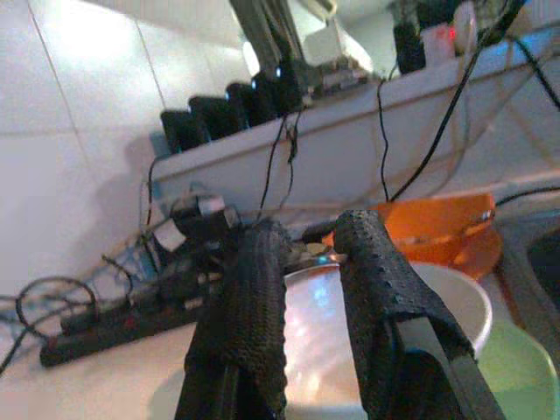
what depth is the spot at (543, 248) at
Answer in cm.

42 centimeters or so.

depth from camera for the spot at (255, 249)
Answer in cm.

Its depth is about 8 centimeters.

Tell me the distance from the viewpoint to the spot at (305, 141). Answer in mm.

That's 641 millimeters.

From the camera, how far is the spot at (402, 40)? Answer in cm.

It's 60 centimeters away.

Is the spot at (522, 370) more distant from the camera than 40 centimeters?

No

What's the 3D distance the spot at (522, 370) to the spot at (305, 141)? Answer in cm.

Close to 49 centimeters.

